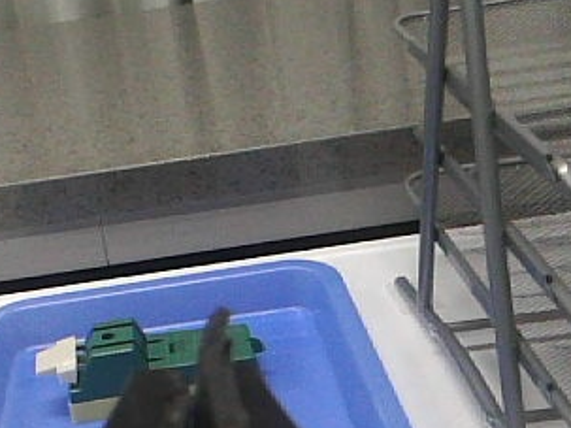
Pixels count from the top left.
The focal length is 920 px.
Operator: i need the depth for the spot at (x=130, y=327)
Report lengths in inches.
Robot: Maybe 22.8 in.
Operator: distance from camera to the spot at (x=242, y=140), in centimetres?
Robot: Estimated at 73.2 cm.
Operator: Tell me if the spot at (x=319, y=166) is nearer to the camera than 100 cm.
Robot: yes
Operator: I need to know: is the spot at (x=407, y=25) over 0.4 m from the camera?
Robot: yes
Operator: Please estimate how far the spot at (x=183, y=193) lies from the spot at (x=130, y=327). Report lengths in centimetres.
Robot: roughly 17.0 cm
